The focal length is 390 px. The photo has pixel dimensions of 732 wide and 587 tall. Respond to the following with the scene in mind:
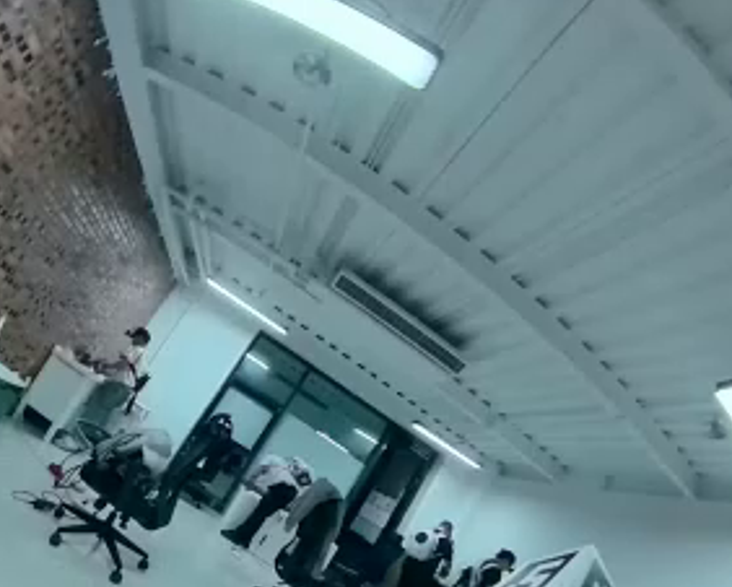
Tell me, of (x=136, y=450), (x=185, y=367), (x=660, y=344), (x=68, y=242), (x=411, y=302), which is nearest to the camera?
(x=136, y=450)

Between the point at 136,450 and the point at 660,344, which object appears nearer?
the point at 136,450

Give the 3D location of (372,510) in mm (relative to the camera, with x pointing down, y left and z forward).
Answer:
(2640, -135, 4351)

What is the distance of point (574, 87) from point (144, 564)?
346.5cm

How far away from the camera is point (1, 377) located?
1.698m

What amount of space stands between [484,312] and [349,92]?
1954 millimetres

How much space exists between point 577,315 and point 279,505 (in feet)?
12.169

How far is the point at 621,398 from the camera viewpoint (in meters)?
2.871

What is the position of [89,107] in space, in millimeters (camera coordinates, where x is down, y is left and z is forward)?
(-1318, 1699, 2218)

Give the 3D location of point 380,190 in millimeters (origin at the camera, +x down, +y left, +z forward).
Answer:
(-673, -97, 2672)

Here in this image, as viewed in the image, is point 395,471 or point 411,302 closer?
point 411,302

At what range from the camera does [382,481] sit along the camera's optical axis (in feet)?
14.767

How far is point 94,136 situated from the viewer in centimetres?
241.3

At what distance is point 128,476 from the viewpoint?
170.4cm

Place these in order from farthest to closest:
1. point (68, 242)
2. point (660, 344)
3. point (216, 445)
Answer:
point (68, 242)
point (660, 344)
point (216, 445)

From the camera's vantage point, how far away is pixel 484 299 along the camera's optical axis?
317.6cm

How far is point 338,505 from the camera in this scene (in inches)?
104.73

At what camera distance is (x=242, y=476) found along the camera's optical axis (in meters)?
4.315

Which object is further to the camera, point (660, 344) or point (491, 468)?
point (491, 468)

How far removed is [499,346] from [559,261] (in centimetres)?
122.1

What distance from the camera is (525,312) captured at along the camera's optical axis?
2761 millimetres

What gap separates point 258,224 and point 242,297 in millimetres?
1228

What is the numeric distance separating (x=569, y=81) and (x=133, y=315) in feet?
16.070
